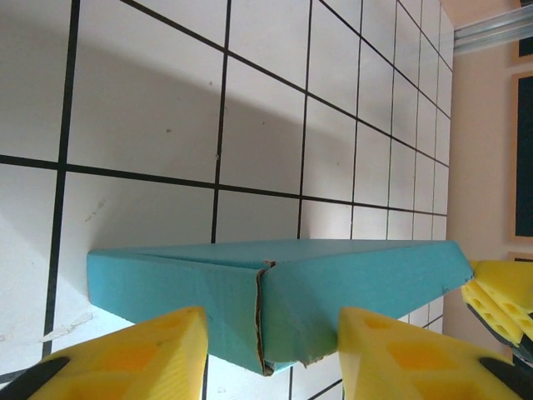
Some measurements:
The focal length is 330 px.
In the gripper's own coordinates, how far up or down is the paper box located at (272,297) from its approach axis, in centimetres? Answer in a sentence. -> To bring the jaws onto the paper box located at (272,297) vertically in the wrist view, the gripper should travel 1.3 cm up.
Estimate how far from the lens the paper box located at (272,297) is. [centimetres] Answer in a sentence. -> Along the camera's viewing axis, the paper box located at (272,297) is 8.4 cm out.
